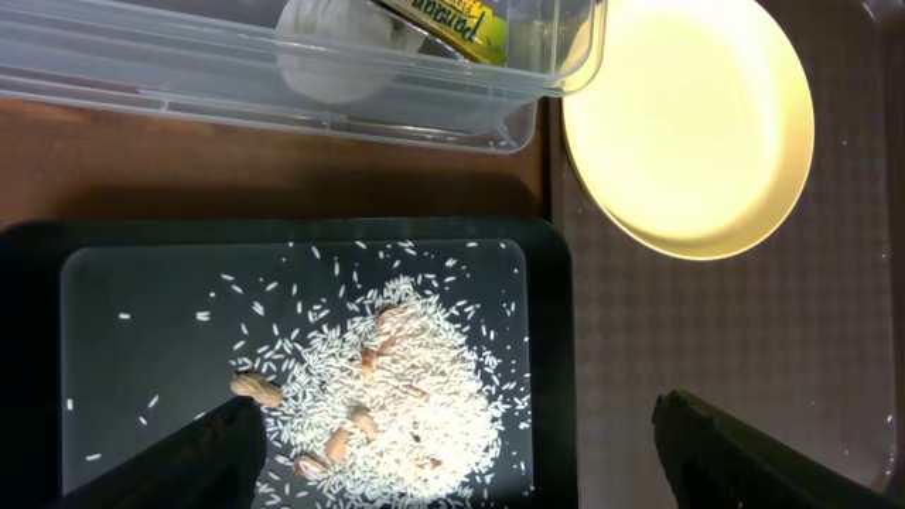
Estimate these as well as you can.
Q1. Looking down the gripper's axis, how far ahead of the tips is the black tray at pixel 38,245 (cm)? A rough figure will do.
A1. 12

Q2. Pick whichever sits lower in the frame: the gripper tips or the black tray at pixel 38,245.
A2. the gripper tips

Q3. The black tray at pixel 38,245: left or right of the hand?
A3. left

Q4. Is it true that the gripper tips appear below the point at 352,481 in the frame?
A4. no

